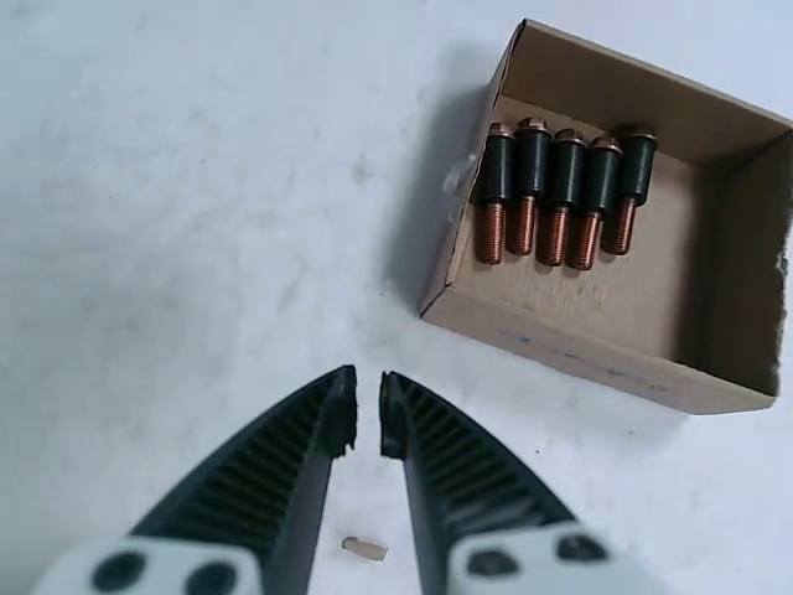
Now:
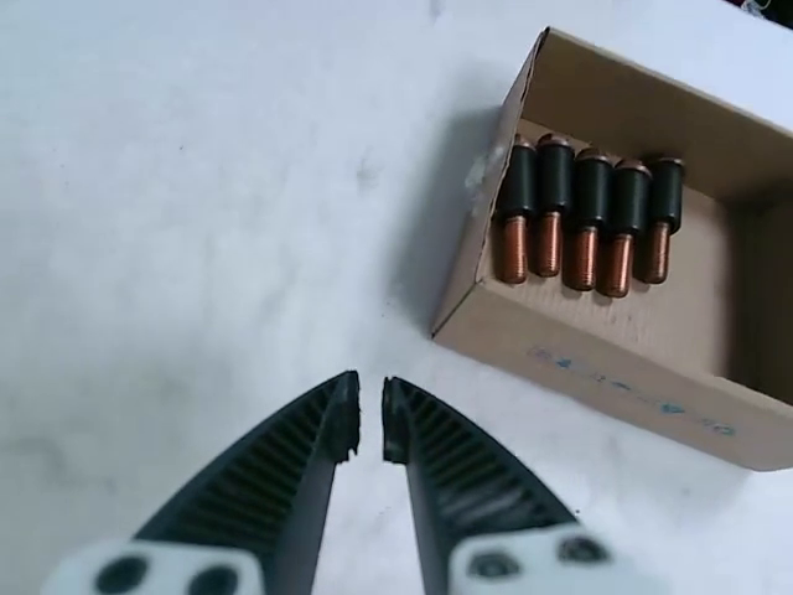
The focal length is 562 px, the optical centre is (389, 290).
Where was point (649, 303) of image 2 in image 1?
[614, 271]
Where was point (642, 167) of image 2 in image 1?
[614, 146]
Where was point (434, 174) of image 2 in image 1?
[423, 162]
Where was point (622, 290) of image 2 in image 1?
[587, 265]
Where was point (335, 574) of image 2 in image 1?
[345, 504]
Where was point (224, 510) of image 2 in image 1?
on the gripper
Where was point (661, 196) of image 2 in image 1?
[629, 173]
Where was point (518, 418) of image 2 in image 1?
[491, 379]
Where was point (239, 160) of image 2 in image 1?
[250, 165]
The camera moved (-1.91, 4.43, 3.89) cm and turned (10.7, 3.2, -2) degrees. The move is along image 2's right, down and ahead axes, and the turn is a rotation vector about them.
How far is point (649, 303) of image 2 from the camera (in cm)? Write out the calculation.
In image 1: (614, 271)
Lens distortion: small
Corrected for the turn = (614, 271) rotated by (-10.7, -3.2, 2) degrees = (579, 383)
Shift in y = 383 - 303 = 80 px
Pixels from centre = 383 - 290 = 93 px
Depth = (focal length · move down - pixels from centre · move ahead) / shift = (562 · 4.43 - 93 · 3.89) / 80 = (2489.66 - 361.77) / 80 = 2127.89 / 80 = 26.6 cm
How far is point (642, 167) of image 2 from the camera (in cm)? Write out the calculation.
In image 1: (614, 146)
Lens distortion: small
Corrected for the turn = (614, 146) rotated by (-10.7, -3.2, 2) degrees = (575, 263)
Shift in y = 263 - 167 = 96 px
Pixels from centre = 263 - 290 = -27 px
Depth = (focal length · move down - pixels from centre · move ahead) / shift = (562 · 4.43 - (-27) · 3.89) / 96 = (2489.66 - (-105.03)) / 96 = 2594.69 / 96 = 27.0 cm
